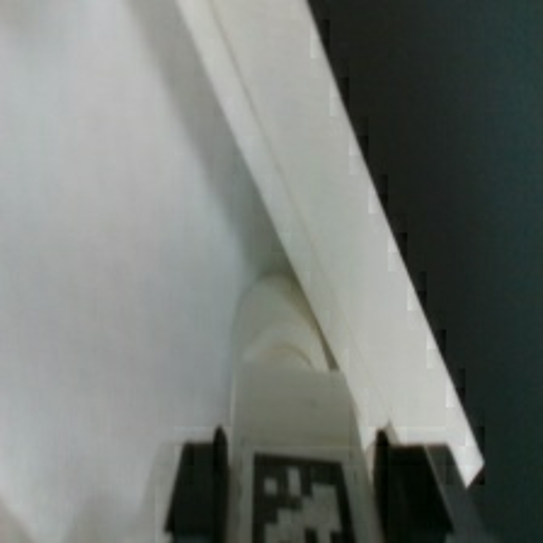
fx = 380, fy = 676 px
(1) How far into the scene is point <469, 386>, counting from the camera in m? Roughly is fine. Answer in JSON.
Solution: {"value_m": 0.16}
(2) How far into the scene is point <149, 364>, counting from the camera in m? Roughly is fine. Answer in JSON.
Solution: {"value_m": 0.15}
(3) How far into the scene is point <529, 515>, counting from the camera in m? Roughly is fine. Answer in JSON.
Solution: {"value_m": 0.18}
